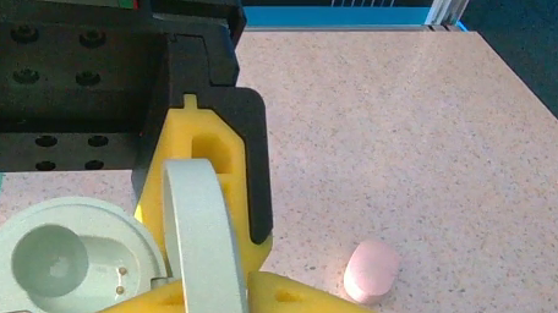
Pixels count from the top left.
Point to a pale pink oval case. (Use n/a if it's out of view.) <372, 270>
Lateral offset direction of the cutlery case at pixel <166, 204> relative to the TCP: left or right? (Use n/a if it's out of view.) n/a
